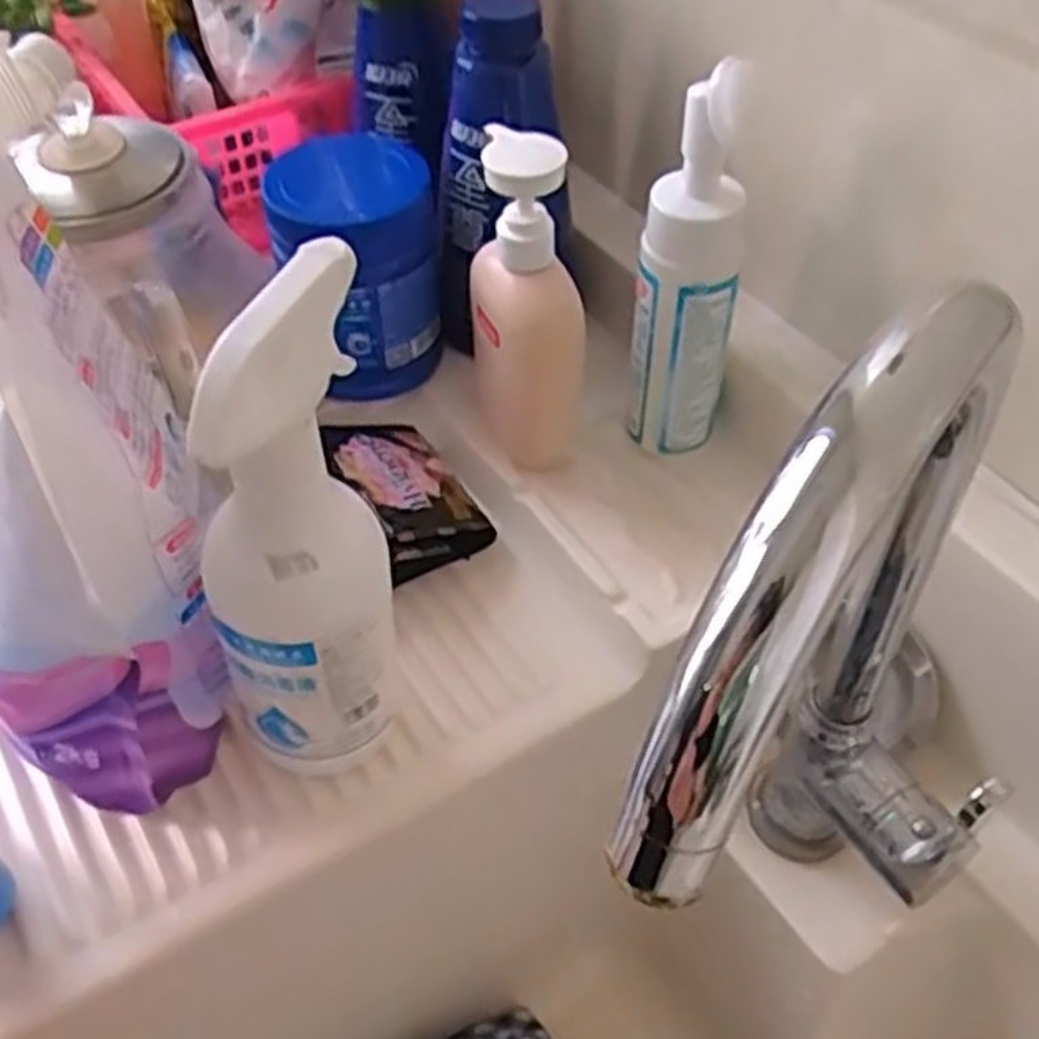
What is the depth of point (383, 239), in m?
0.53
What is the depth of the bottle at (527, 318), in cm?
51.7
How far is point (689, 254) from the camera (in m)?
0.47
